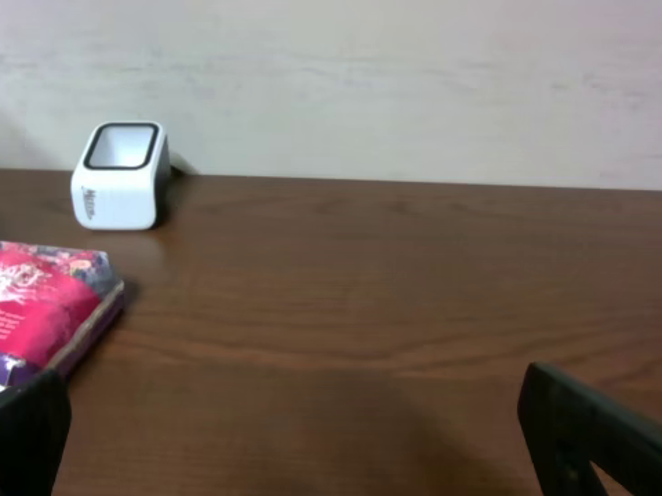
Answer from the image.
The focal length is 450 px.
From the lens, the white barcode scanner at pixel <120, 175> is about 43.5 centimetres away.
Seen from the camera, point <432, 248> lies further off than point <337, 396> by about 16.9 centimetres.
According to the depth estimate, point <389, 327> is 36.2 centimetres from the camera.
